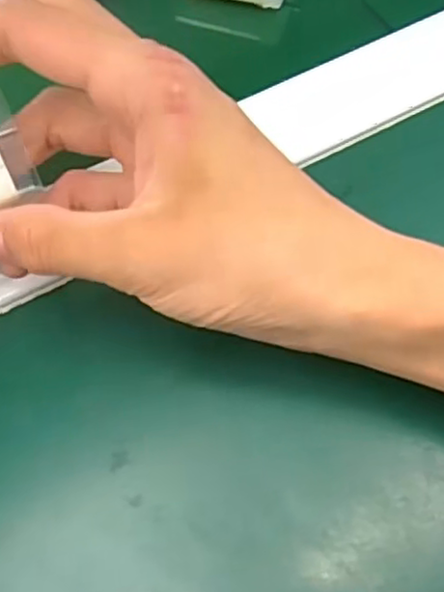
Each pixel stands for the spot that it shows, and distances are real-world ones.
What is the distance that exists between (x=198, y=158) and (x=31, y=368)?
100 millimetres

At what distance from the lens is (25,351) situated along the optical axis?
0.236 metres

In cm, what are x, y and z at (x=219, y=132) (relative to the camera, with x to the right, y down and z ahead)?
(0.0, -4.4, 18.4)

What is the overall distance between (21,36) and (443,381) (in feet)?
0.503

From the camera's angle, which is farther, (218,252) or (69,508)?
(69,508)

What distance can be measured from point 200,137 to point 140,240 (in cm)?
3.2

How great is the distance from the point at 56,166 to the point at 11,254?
0.047m

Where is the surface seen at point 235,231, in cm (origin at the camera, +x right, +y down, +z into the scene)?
(0.4, -1.7, 18.1)

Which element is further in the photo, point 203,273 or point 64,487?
point 64,487

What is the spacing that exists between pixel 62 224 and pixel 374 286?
90 millimetres

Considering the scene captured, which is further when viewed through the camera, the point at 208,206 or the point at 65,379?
the point at 65,379

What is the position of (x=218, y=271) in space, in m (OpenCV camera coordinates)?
(-0.001, -0.006, 0.182)

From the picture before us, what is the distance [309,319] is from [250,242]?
27 mm

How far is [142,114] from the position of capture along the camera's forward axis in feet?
0.606

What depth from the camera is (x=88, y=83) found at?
18.9 centimetres

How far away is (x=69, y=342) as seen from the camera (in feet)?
0.774

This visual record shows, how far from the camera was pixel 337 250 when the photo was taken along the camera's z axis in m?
0.180

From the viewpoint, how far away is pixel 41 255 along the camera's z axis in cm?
19.9

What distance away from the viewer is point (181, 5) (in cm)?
32.2

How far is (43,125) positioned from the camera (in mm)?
230

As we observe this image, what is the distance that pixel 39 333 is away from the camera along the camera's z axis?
23.8 cm
